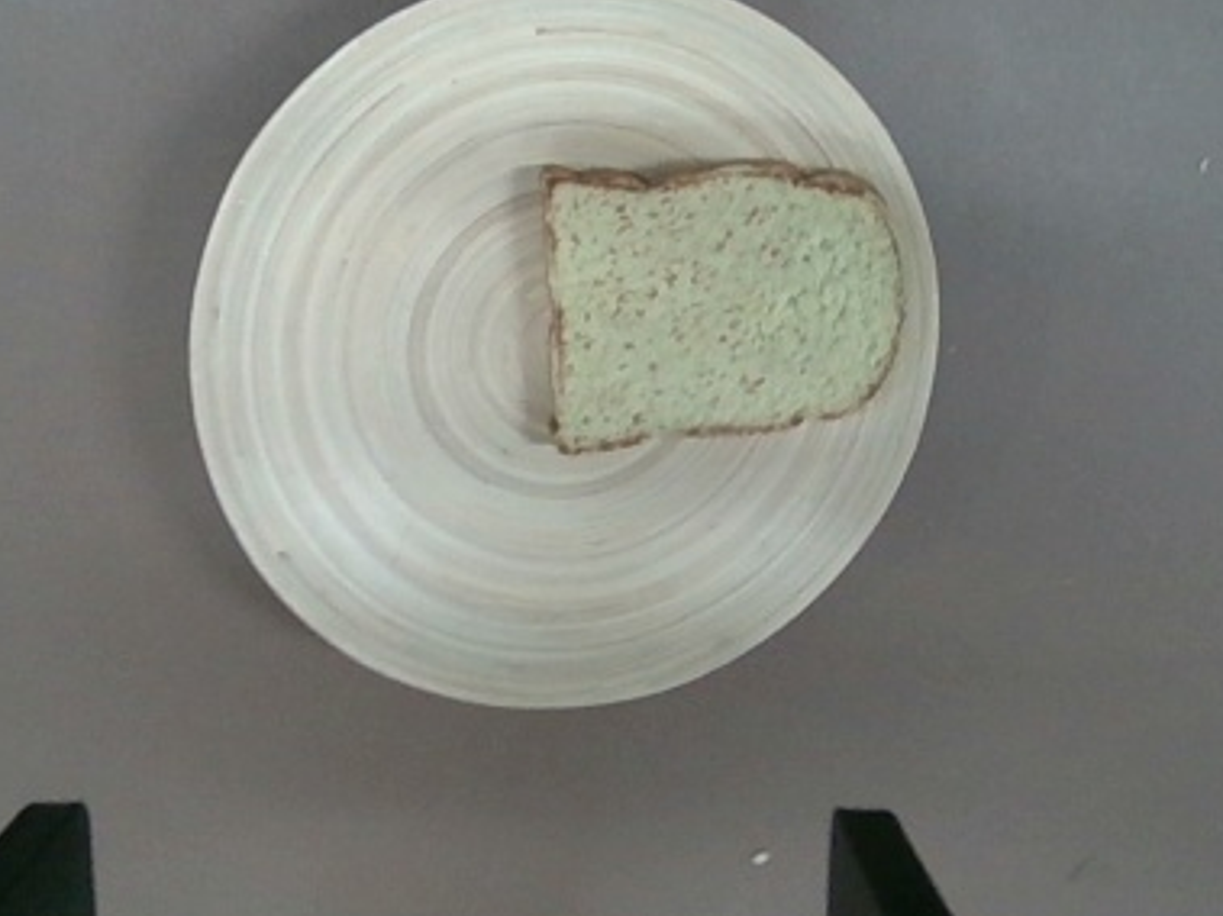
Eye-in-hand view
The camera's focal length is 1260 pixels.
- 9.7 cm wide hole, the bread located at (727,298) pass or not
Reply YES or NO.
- NO.
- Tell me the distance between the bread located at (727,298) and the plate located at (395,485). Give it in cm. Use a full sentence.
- The straight-line distance between the bread located at (727,298) and the plate located at (395,485) is 15.7 cm.
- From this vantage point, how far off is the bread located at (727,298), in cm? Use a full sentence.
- From where the picture was taken, the bread located at (727,298) is about 50.2 cm away.
